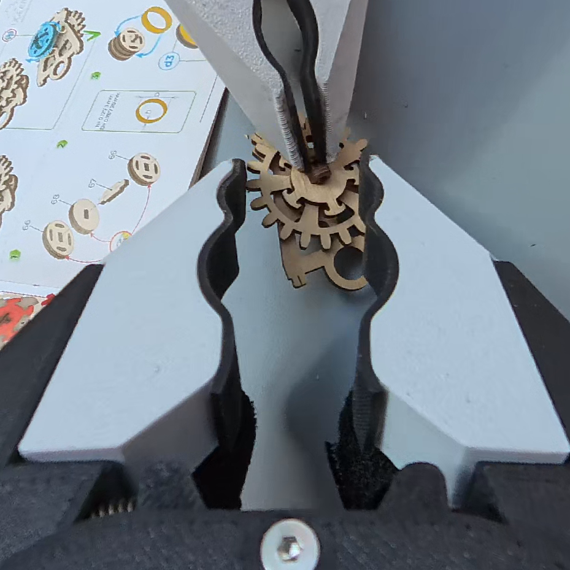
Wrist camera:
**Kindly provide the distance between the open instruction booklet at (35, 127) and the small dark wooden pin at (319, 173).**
144 mm.

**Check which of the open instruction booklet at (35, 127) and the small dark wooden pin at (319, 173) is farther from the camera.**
The open instruction booklet.

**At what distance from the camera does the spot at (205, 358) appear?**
79 mm.

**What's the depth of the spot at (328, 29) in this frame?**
122 mm.

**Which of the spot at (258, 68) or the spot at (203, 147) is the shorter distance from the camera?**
The spot at (258, 68).

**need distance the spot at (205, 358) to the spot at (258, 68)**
82 mm.

